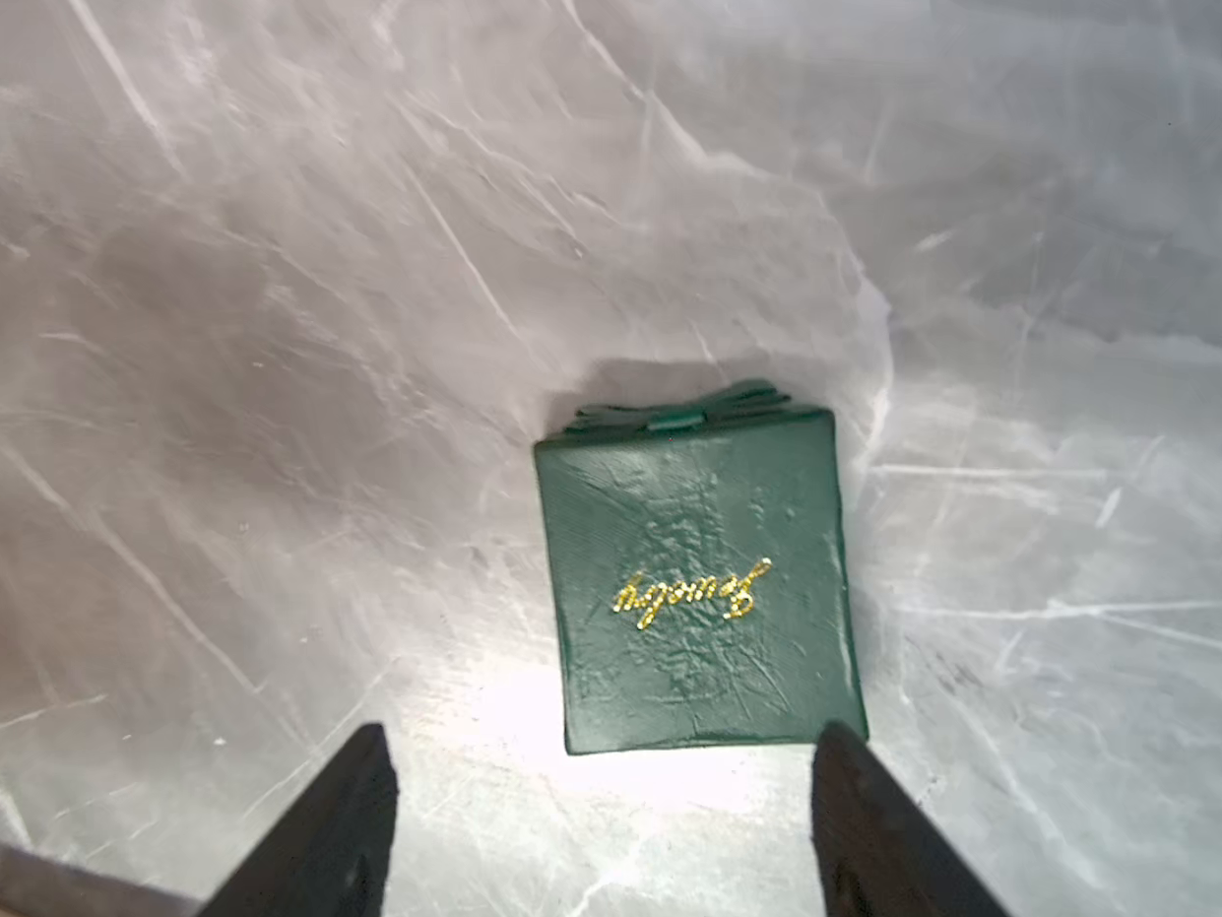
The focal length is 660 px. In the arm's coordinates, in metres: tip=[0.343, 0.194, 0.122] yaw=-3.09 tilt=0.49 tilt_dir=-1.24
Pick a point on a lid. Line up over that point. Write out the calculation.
Lid: at (698, 594)
Going straight down, the gripper lands at: (652, 573)
Gap right in the picture ≈ 0.014 m
Gap up in the picture ≈ -0.005 m
Picture right, in the arm's axes = (cos(yaw), sin(yaw)) = (cos(-3.09), sin(-3.09)) = (-0.999, -0.052)
Picture up, in the arm's axes = (-sin(yaw), cos(yaw)) = (0.052, -0.999)
Move = gap right * picture right + gap up * picture up = 0.014 * (-0.999, -0.052) + (-0.005) * (0.052, -0.999) = (-0.014, 0.004) m
Target = tip + move = (0.343, 0.194) + (-0.014, 0.004) = (0.329, 0.198) m
Length of the move = sqrt((-0.014)^2 + 0.004^2) = 0.015 m
Lined up to begin with (within 0.02 m)? 0.015 < 0.02, so yes
